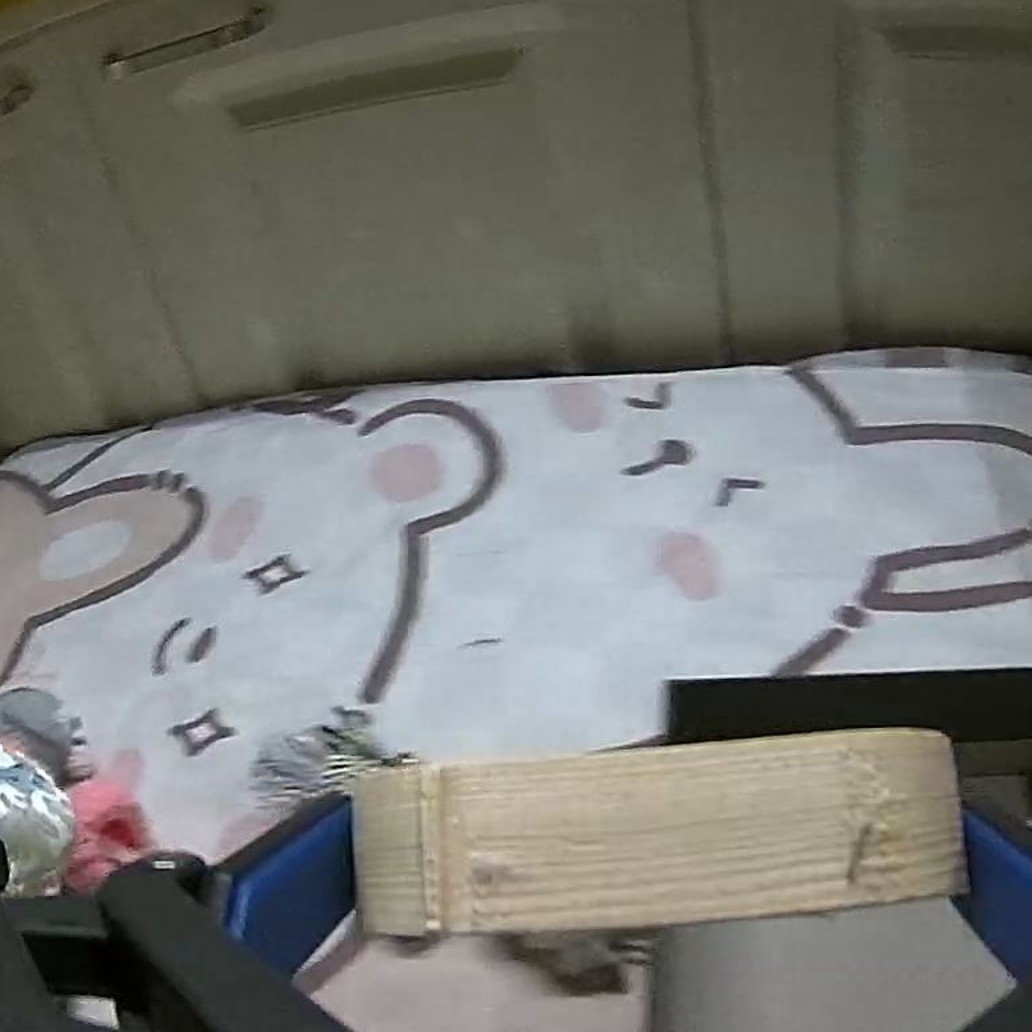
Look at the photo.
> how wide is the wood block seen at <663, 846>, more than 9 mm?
Yep.
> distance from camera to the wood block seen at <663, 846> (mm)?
I'd estimate 107 mm.
